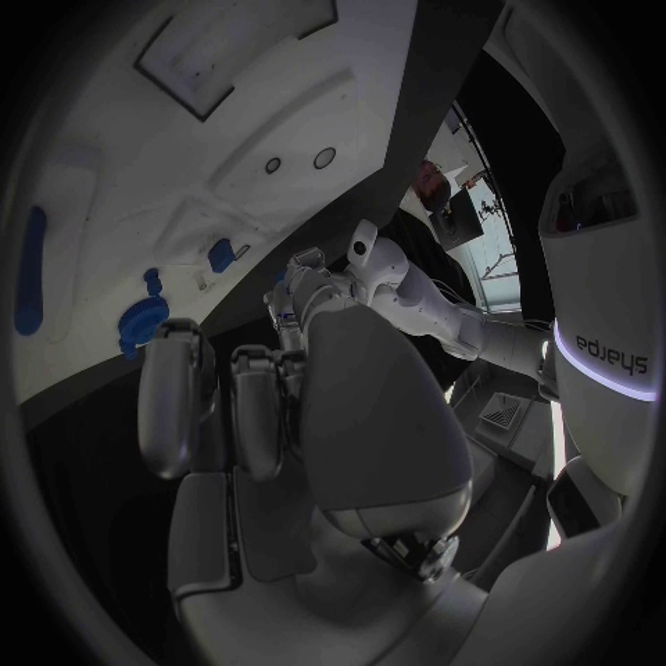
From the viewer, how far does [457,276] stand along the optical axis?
50.18 inches

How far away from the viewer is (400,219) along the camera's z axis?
1233mm

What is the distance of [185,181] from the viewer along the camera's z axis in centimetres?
8.1

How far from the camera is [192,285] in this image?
188 millimetres

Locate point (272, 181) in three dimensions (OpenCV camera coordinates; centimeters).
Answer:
(-4.6, -10.0, 13.1)

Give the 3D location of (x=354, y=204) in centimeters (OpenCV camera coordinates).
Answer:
(4.7, -18.2, 30.2)

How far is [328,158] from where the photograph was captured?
14.3 cm

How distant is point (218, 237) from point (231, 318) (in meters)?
0.342

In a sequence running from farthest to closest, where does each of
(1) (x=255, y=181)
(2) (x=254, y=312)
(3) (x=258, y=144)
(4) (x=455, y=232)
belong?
(4) (x=455, y=232) → (2) (x=254, y=312) → (1) (x=255, y=181) → (3) (x=258, y=144)

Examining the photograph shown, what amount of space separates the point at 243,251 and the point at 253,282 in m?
0.148

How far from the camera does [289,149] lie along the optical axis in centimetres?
10.9

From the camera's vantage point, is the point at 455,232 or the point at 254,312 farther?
the point at 455,232

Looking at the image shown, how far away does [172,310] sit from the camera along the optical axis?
19.4 cm

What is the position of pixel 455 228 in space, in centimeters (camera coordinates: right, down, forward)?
(109.3, -71.2, 128.3)

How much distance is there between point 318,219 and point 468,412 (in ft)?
11.583

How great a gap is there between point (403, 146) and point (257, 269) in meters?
0.273

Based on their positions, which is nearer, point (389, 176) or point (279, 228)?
point (279, 228)

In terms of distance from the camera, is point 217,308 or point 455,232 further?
point 455,232

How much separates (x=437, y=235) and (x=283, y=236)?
5.554ft

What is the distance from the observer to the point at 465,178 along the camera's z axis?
169.8 cm

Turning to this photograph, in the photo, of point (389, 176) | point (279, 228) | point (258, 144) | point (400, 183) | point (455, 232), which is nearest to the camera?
point (258, 144)

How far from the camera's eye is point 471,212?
42.67 inches

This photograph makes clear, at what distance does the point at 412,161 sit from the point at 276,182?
25.2cm
